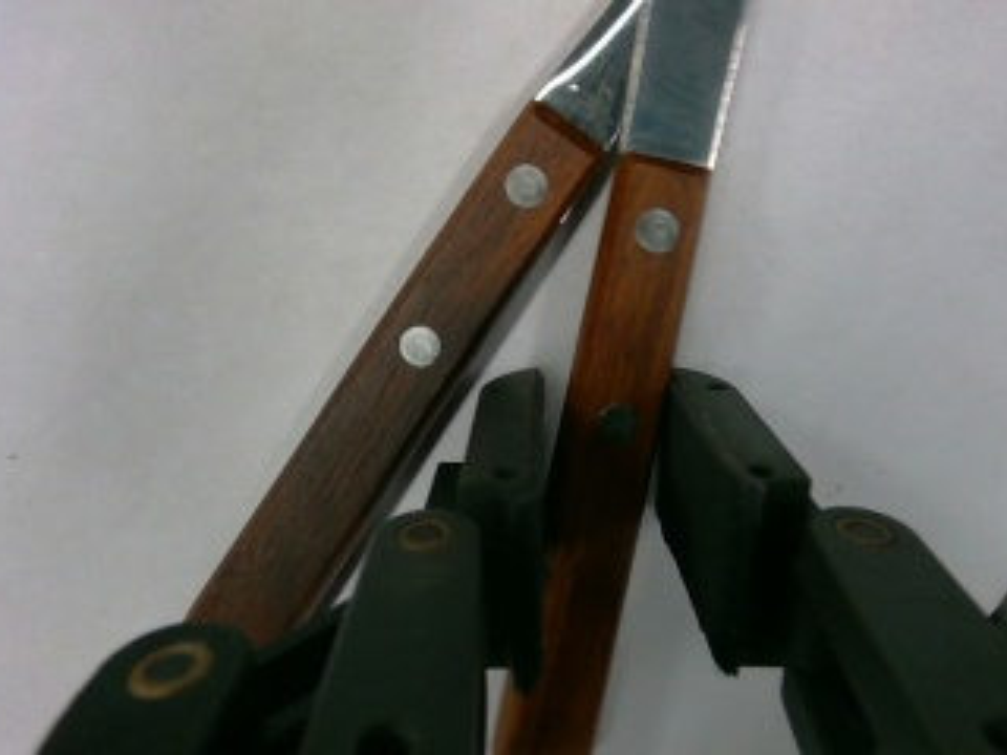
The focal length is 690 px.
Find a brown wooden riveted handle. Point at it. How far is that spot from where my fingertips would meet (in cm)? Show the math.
Where the fingertips would meet: pixel (605, 423), depth ≈ 11.4 cm
Brown wooden riveted handle: pixel (281, 574), depth ≈ 9.5 cm
Ahead = object depth - fingertip depth = 9.5 - 11.4 = -1.9 cm
Right of the fingertips ≈ -4.7 cm
Down from the fingertips ≈ 2.0 cm
Total distance = √(ahead² + right² + down²) = √((-1.9)² + (-4.7)² + 2.0²) = 5.4 cm
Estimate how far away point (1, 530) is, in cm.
11.2
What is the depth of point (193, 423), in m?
0.11
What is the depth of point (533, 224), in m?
0.10
